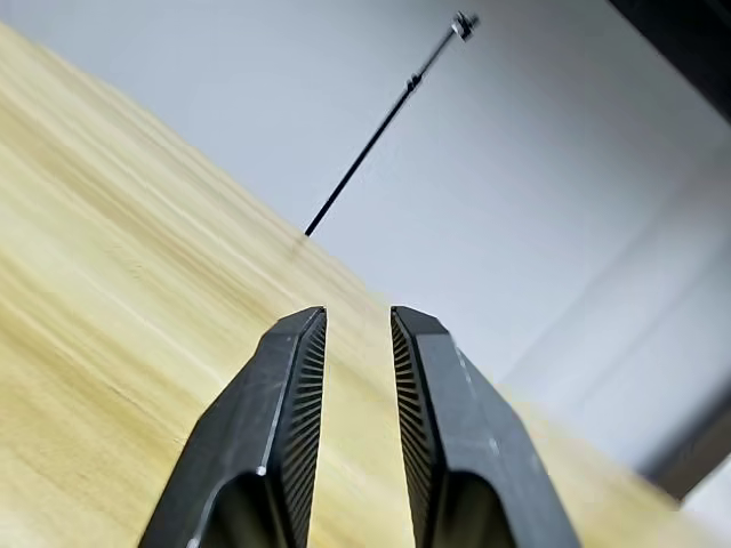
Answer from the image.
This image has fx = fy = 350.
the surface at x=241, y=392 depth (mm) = 63
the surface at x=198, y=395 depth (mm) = 152
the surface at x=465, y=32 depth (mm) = 954
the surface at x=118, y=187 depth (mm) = 299
